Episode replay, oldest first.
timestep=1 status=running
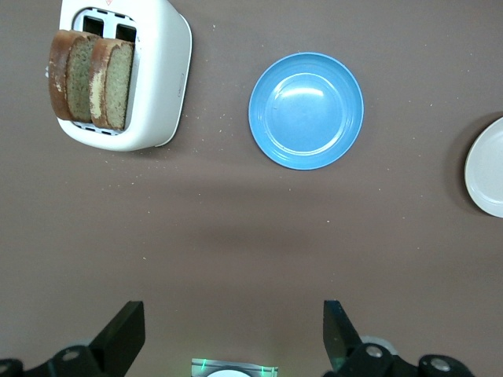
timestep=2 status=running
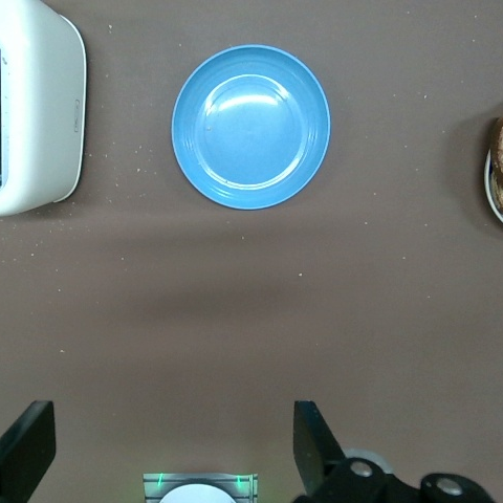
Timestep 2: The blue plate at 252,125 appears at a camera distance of 523 millimeters.
